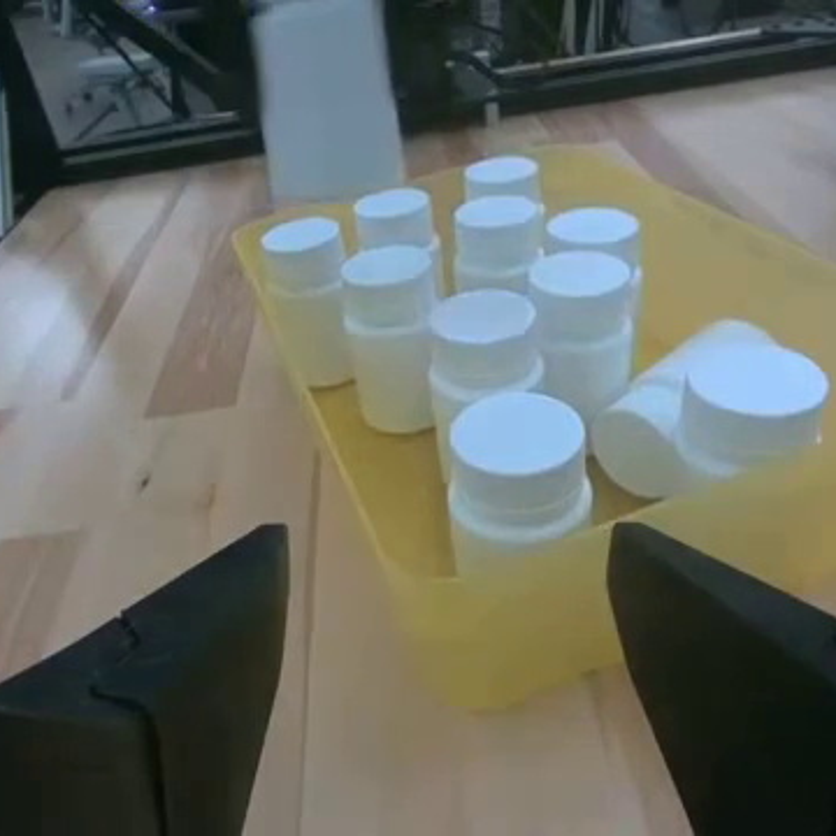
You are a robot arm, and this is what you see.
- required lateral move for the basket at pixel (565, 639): right
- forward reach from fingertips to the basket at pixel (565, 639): 7.4 centimetres
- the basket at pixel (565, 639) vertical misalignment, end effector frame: down: 7.1 centimetres
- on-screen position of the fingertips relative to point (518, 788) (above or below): above
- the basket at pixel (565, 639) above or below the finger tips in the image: below
